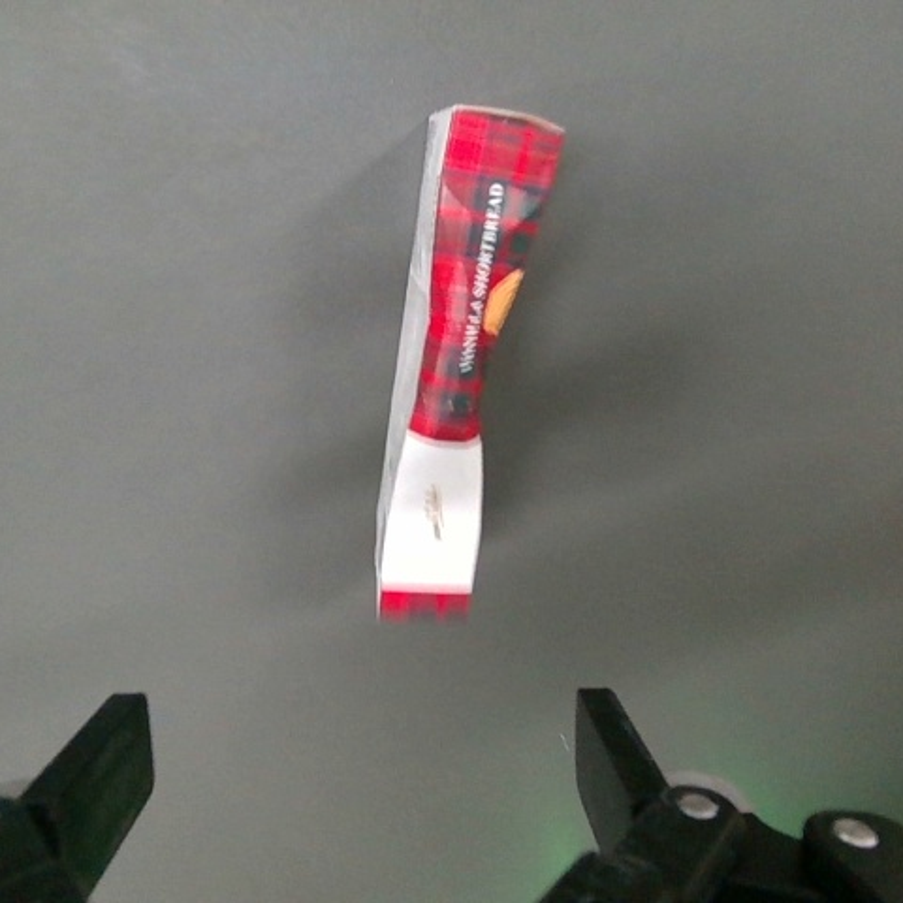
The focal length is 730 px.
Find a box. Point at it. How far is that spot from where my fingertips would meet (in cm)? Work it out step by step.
Where the fingertips would meet: pixel (357, 695), depth ≈ 16.3 cm
Box: pixel (458, 367), depth ≈ 28.3 cm
Forward = object depth - fingertip depth = 28.3 - 16.3 = 12.0 cm
Right of the fingertips ≈ 3.0 cm
Down from the fingertips ≈ -8.9 cm
Distance = √(forward² + right² + down²) = √(12.0² + 3.0² + (-8.9)²) = 15.2 cm
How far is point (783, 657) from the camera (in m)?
0.487
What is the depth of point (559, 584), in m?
0.444
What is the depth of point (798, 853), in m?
0.098
